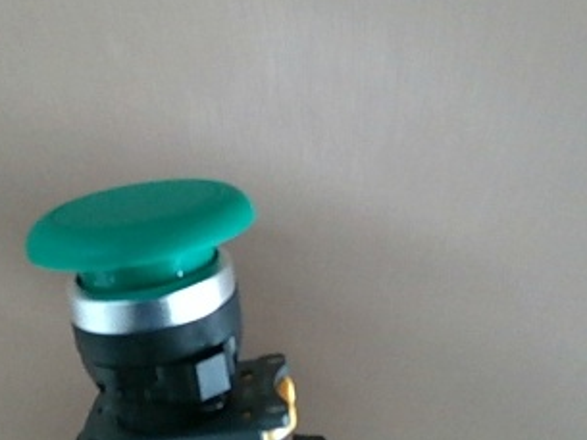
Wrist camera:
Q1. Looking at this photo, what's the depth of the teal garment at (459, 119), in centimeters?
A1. I can't find the teal garment in this picture.

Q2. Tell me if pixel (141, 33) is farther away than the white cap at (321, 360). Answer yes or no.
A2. The camera can't see the white cap from here.

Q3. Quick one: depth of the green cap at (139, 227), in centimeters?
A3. 12.6cm

